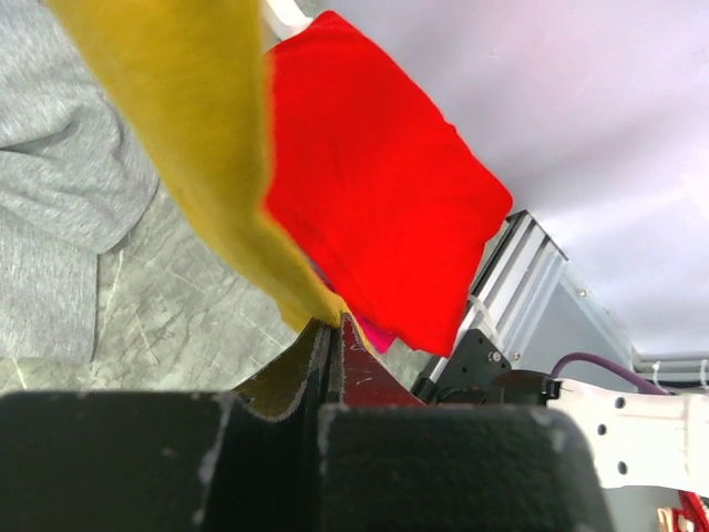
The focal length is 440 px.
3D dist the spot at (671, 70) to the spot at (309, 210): 34 cm.
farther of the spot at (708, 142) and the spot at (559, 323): The spot at (559, 323).
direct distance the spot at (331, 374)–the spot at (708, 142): 47 cm.
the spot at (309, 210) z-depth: 36 cm.
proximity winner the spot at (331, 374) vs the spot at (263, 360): The spot at (331, 374).
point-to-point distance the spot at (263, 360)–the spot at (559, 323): 39 cm.
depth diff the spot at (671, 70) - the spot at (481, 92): -11 cm.
